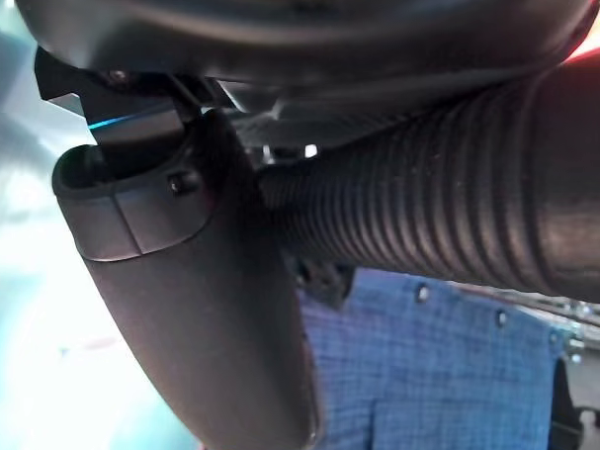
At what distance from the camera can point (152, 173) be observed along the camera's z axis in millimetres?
57

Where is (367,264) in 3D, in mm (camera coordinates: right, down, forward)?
(17, 10, 77)

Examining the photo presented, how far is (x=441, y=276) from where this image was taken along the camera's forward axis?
65 mm

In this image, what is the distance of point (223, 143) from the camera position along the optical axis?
65 mm

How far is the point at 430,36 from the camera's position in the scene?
4.4cm

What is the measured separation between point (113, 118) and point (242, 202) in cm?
2.9

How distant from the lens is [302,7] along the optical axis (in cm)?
4.1

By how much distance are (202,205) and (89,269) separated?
30mm

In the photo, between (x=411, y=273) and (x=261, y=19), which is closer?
(x=261, y=19)

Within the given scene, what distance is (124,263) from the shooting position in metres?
0.063

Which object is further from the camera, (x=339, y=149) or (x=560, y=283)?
(x=339, y=149)

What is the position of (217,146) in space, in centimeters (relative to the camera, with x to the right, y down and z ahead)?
(-1.7, -1.6, 6.3)

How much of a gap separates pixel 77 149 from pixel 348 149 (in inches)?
2.45

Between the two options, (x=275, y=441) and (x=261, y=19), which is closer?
(x=261, y=19)

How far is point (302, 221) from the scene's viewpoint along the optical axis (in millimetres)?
79

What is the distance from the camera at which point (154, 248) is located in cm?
6.1

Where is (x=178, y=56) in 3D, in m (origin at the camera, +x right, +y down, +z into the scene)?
(-0.019, -0.027, 0.048)

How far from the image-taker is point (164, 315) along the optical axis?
0.068 m

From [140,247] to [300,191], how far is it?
0.039 meters

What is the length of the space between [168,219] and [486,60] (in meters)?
0.063

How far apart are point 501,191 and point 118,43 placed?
66mm
